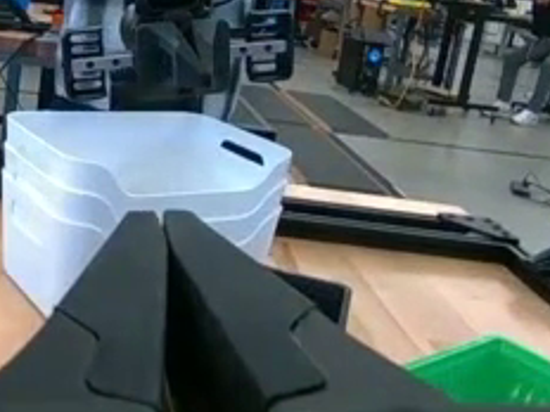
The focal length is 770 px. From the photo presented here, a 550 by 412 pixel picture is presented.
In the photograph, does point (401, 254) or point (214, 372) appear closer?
point (214, 372)

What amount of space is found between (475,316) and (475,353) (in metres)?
0.234

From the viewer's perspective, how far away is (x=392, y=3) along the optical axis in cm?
563.1

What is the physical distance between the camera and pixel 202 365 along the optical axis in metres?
0.079

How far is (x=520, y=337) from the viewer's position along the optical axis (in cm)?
68.7

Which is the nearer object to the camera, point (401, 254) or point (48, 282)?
point (48, 282)

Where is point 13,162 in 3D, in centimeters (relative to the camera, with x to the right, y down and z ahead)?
(-20.0, -3.2, 56.1)

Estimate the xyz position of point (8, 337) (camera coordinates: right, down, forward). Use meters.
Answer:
(-0.179, 0.090, 0.501)

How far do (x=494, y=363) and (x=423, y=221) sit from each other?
0.422 m

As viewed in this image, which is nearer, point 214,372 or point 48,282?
point 214,372

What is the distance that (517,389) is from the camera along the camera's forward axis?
0.492m

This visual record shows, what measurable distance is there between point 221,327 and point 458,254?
0.814 metres

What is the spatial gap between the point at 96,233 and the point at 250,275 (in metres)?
0.443

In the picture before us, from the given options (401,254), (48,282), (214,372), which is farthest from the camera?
(401,254)

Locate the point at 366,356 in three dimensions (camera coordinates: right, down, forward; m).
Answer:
(0.007, 0.013, 0.071)

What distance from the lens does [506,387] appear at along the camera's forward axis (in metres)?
0.496

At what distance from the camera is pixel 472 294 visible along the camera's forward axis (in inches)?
29.98

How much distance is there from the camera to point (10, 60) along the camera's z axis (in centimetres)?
184.8

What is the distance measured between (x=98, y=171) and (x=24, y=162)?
0.074 m

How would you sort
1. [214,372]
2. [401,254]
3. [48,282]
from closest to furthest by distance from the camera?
[214,372] < [48,282] < [401,254]

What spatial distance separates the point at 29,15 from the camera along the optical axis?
2.014 metres

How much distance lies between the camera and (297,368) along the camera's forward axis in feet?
0.221
